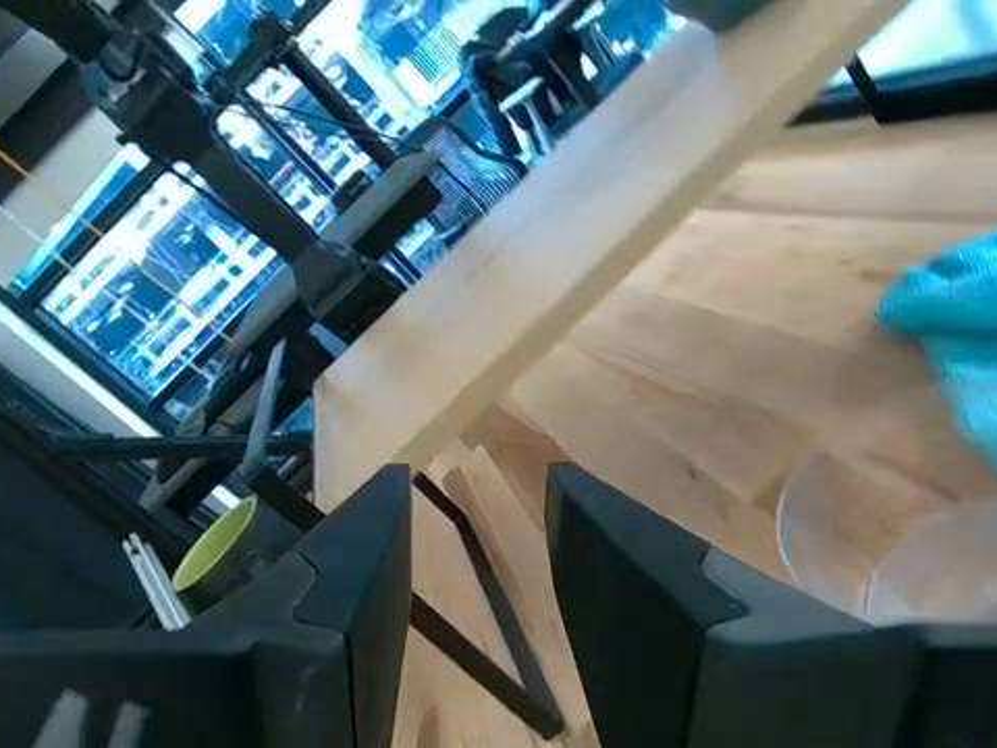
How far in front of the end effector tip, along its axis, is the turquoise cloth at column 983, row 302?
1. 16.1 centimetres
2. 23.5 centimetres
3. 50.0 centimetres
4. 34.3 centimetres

1

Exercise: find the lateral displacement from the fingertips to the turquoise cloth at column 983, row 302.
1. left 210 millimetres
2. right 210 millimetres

2

